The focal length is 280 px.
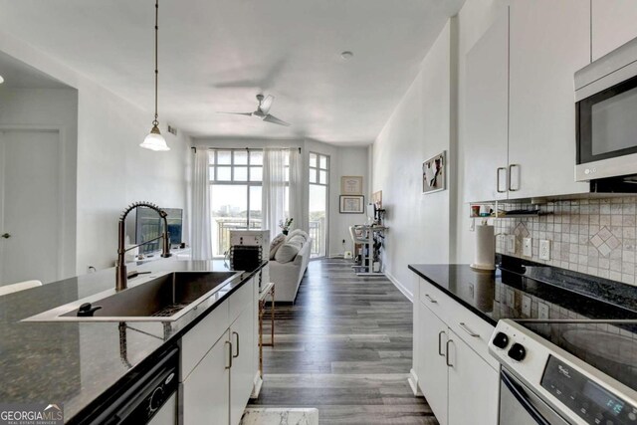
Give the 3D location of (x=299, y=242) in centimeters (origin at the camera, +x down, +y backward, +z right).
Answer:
(50, -459, -32)

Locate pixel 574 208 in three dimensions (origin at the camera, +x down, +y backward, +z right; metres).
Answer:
(-0.02, -1.37, 1.27)

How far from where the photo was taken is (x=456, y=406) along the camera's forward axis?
1.30 meters

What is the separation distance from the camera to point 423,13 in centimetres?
247

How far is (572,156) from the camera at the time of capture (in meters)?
1.00

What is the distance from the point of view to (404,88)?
3.97 m

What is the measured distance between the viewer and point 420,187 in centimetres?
354

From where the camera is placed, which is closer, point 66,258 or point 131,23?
point 131,23

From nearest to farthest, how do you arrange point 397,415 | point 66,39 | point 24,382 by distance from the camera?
point 24,382 < point 397,415 < point 66,39

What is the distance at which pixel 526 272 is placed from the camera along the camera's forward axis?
5.33 feet

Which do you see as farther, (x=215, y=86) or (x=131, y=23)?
(x=215, y=86)

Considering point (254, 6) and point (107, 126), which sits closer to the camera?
point (254, 6)

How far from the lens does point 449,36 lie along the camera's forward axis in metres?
2.59

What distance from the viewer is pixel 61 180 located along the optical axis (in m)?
3.45

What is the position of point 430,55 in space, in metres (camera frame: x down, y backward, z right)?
(-1.74, -3.06, 1.24)

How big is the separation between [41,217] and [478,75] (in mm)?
4867

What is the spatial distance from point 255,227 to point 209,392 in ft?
20.1

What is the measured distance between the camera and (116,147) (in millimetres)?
4215

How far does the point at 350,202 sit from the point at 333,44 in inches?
193

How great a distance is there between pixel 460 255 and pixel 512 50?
172 centimetres

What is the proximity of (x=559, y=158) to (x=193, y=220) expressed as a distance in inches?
274

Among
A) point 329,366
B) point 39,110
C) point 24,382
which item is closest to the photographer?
point 24,382

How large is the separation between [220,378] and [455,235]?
2.27 m
